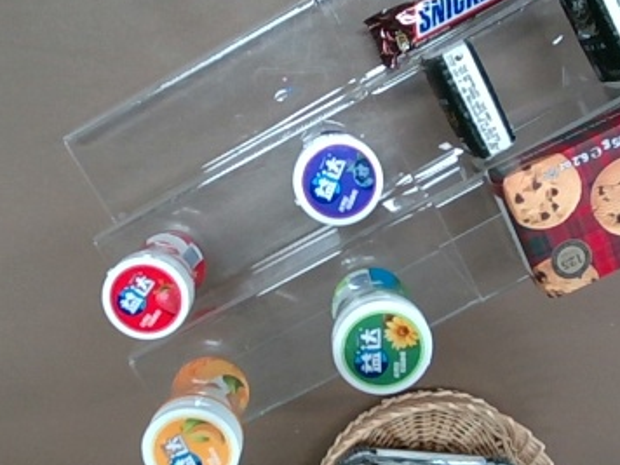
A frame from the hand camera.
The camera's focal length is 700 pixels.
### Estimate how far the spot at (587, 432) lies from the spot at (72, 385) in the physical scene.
Around 18.2in.

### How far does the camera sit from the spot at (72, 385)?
Around 24.1in.

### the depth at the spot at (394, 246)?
Around 22.4in.

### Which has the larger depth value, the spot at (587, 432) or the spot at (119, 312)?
The spot at (587, 432).

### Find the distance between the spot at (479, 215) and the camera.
Around 22.4in.

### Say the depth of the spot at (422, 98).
Around 22.1in.

